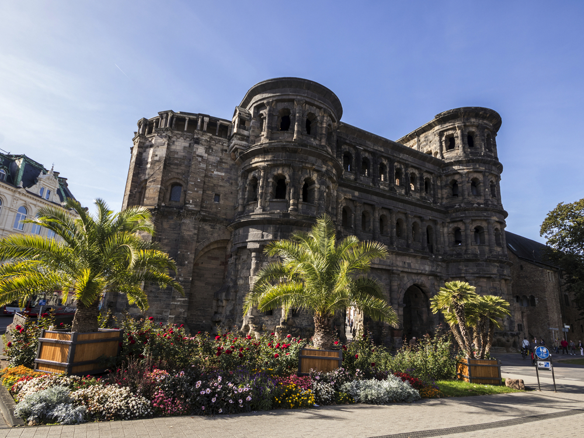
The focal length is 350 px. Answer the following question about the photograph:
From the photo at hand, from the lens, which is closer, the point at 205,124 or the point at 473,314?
the point at 473,314

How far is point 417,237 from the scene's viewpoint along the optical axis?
89.2 feet

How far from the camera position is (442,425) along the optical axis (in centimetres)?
768

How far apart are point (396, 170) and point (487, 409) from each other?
838 inches

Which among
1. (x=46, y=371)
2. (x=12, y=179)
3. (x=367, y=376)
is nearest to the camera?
(x=46, y=371)

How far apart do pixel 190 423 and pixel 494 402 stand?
8864mm

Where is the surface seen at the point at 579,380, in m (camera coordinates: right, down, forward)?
(12.81, 7.18, 14.99)

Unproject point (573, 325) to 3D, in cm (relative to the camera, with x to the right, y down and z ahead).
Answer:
(3146, 1188, 3760)

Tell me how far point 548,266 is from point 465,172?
15.5 metres

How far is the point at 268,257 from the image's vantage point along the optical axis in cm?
1907

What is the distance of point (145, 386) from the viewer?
7986 mm

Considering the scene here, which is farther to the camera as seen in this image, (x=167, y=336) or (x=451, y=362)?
(x=451, y=362)

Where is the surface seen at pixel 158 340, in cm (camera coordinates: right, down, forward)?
(-377, 346, 1018)

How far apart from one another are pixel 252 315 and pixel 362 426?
36.1ft

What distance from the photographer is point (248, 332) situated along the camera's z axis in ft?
58.2

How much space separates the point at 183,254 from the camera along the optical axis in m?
21.0

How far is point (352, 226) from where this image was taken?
23912 mm

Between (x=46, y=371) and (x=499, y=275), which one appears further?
(x=499, y=275)

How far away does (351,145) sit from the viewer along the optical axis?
84.4 ft

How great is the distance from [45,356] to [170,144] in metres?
16.0

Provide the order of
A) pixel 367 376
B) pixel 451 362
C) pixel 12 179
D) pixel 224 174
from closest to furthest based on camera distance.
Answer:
pixel 367 376 < pixel 451 362 < pixel 224 174 < pixel 12 179

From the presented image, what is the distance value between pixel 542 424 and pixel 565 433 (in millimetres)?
637

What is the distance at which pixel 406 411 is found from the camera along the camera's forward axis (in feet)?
29.1
